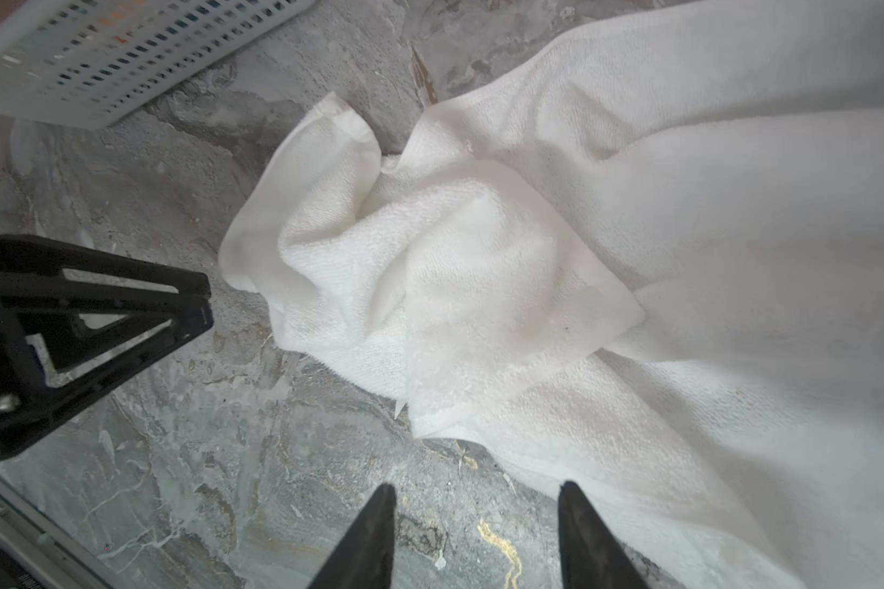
Which side of the basket at (94,47) is the white towel at (710,173) on in the image, left or right? Format: JSON Answer: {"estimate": "right"}
If the robot picked up the basket at (94,47) and carried it over to the white towel at (710,173), would it move up or down in the image? Format: JSON Answer: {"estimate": "down"}
